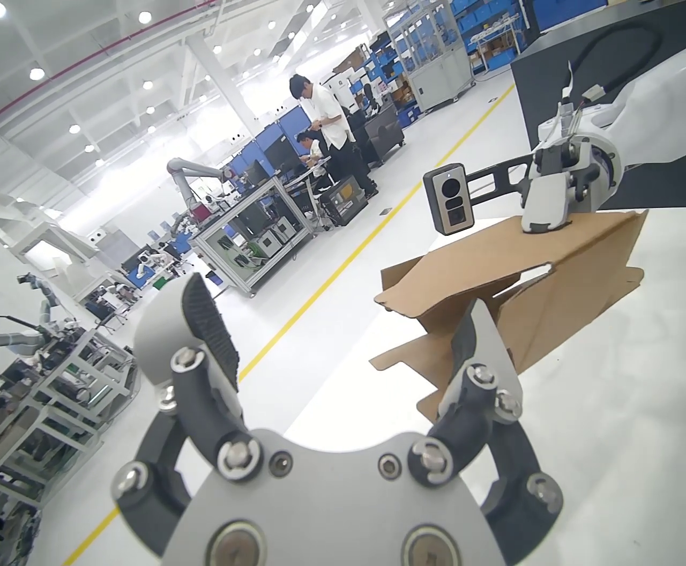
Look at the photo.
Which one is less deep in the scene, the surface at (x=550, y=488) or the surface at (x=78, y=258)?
The surface at (x=550, y=488).

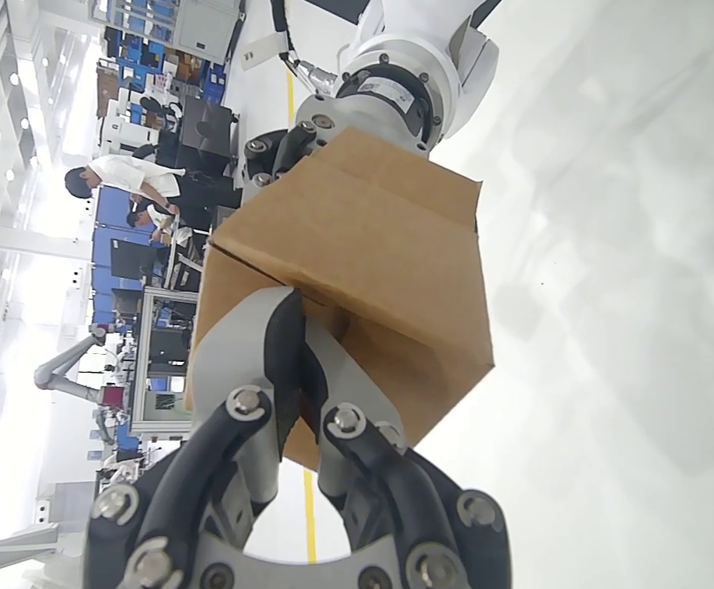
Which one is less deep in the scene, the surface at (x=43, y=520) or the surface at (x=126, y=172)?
The surface at (x=126, y=172).

